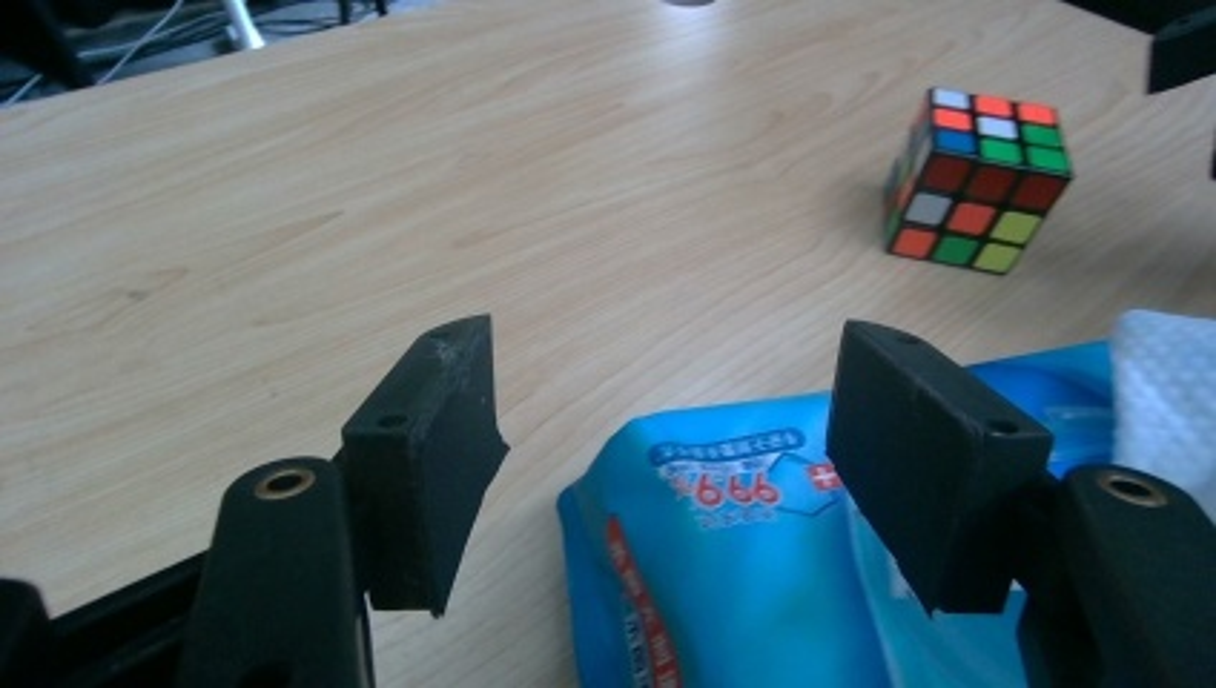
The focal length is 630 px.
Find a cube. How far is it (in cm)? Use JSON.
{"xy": [982, 173], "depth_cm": 25.6}
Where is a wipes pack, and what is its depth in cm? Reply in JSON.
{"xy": [741, 591], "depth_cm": 12.7}
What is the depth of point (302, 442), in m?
0.225
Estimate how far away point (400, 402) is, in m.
0.077
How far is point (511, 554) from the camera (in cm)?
20.2
